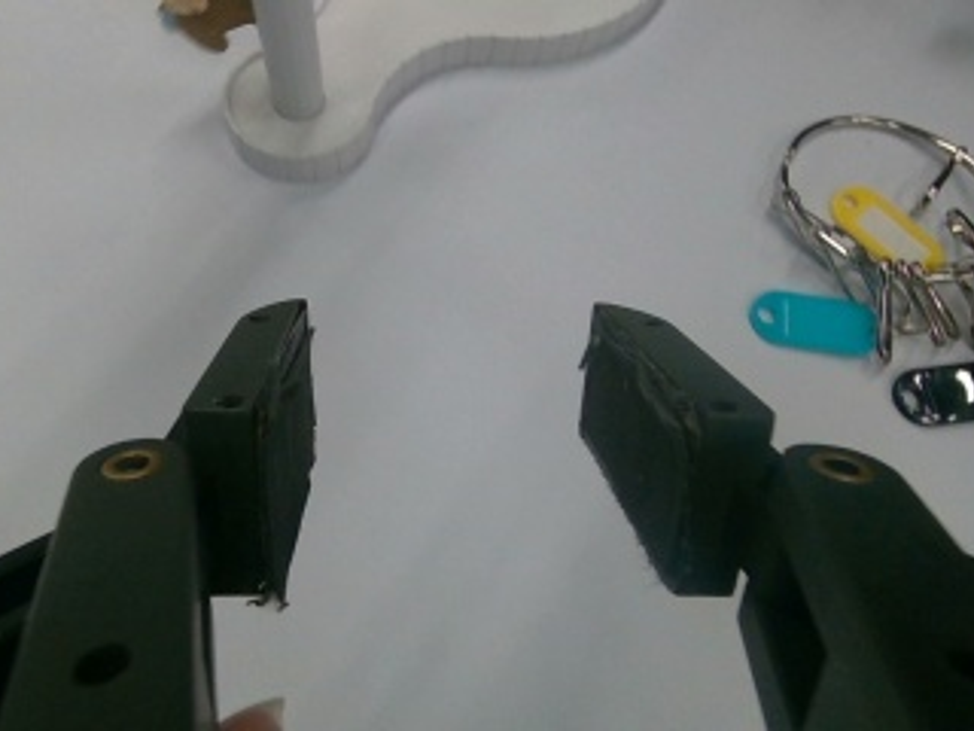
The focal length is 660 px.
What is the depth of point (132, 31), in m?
0.278
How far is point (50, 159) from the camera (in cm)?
25.7
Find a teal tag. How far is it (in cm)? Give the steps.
Location: (798, 321)
Opposite edges: (749, 315), (876, 331)
Size in the image = sqrt((876 - 749)**2 + (331 - 315)**2) = 128 px
Real size ~ 4.7 cm
Distance = focal length * real size / size in the image = 660 * 4.7 / 128 = 24.2 cm
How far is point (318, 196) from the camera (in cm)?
25.7
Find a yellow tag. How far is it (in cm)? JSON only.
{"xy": [872, 220], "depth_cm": 26.2}
